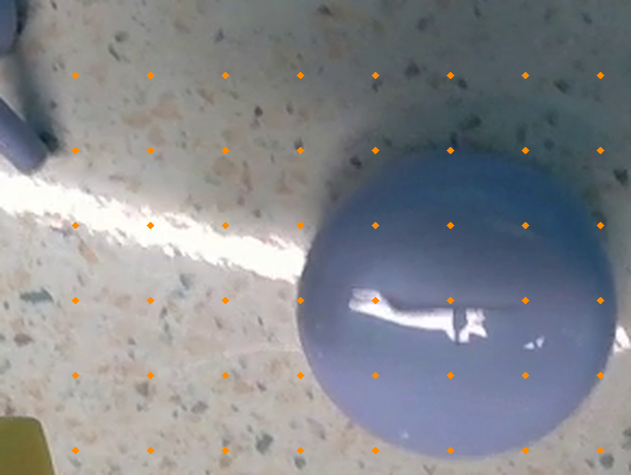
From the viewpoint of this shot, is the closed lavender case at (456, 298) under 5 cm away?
no
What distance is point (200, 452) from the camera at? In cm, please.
16.2 cm
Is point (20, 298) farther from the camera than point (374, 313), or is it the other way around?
point (20, 298)
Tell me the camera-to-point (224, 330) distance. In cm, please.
15.3 cm
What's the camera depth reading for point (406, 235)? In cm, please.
12.5 cm
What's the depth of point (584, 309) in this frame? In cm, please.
12.6 cm
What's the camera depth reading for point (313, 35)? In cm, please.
13.2 cm
